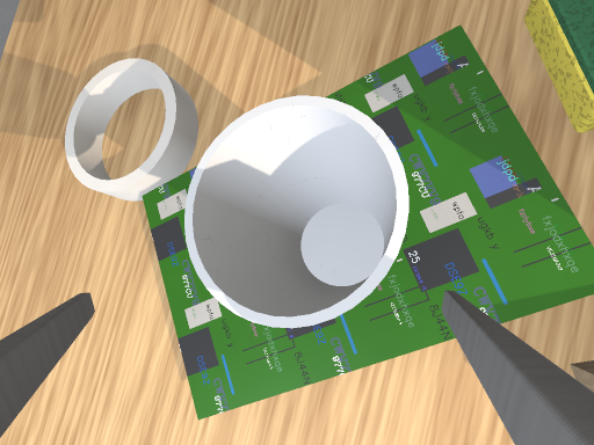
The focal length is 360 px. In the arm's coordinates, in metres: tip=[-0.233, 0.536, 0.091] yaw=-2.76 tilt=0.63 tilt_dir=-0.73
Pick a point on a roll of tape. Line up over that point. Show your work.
Roll of tape: pixel (100, 114)
Where the gripper would land if it went straight down: (287, 300)
Offset right in the picture ≈ -0.168 m
Offset up in the picture ≈ 0.133 m
Picture right, in the arm's axes = (cos(yaw), sin(yaw)) = (cos(-2.76), sin(-2.76)) = (-0.928, -0.372)
Picture up, in the arm's axes = (-sin(yaw), cos(yaw)) = (0.372, -0.928)
Move = offset right * picture right + offset up * picture up = -0.168 * (-0.928, -0.372) + 0.133 * (0.372, -0.928) = (0.205, -0.061) m
Target = tip + move = (-0.233, 0.536) + (0.205, -0.061) = (-0.028, 0.475) m
Distance to move = sqrt(0.205^2 + (-0.061)^2) = 0.214 m
Lined up to begin with (within 0.02 m)? 0.214 >= 0.02, so no
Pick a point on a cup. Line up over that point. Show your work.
Cup: pixel (296, 211)
Where the gripper would land if it went straight down: (287, 300)
Offset right in the picture ≈ -0.010 m (measured in the arm's xy plane; from this camera angle, the point appears right of the landing spot)
Offset up in the picture ≈ 0.040 m
Picture right, in the arm's axes = (cos(yaw), sin(yaw)) = (cos(-2.76), sin(-2.76)) = (-0.928, -0.372)
Picture up, in the arm's axes = (-sin(yaw), cos(yaw)) = (0.372, -0.928)
Move = offset right * picture right + offset up * picture up = -0.010 * (-0.928, -0.372) + 0.040 * (0.372, -0.928) = (0.024, -0.033) m
Target = tip + move = (-0.233, 0.536) + (0.024, -0.033) = (-0.209, 0.503) m
Distance to move = sqrt(0.024^2 + (-0.033)^2) = 0.041 m
Lined up to begin with (within 0.02 m)? 0.041 >= 0.02, so no
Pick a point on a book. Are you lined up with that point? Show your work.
Book: pixel (453, 239)
Where the gripper would land if it went straight down: (287, 300)
Offset right in the picture ≈ 0.058 m
Offset up in the picture ≈ 0.026 m
Picture right, in the arm's axes = (cos(yaw), sin(yaw)) = (cos(-2.76), sin(-2.76)) = (-0.928, -0.372)
Picture up, in the arm's axes = (-sin(yaw), cos(yaw)) = (0.372, -0.928)
Move = offset right * picture right + offset up * picture up = 0.058 * (-0.928, -0.372) + 0.026 * (0.372, -0.928) = (-0.044, -0.046) m
Target = tip + move = (-0.233, 0.536) + (-0.044, -0.046) = (-0.277, 0.490) m
Distance to move = sqrt((-0.044)^2 + (-0.046)^2) = 0.064 m
Lined up (within 0.02 m)? 0.064 >= 0.02, so no
